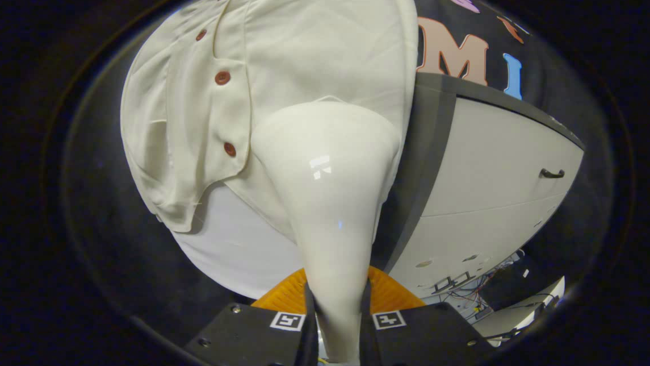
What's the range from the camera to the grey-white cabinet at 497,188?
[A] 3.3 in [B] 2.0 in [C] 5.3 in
C
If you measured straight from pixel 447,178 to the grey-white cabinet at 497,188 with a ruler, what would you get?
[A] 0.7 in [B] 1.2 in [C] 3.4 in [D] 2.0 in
C
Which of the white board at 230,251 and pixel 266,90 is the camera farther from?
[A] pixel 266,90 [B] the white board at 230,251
B
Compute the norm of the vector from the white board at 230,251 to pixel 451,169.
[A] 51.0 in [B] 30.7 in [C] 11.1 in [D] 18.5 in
C
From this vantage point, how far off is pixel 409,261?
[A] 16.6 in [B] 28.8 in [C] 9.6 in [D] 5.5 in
C
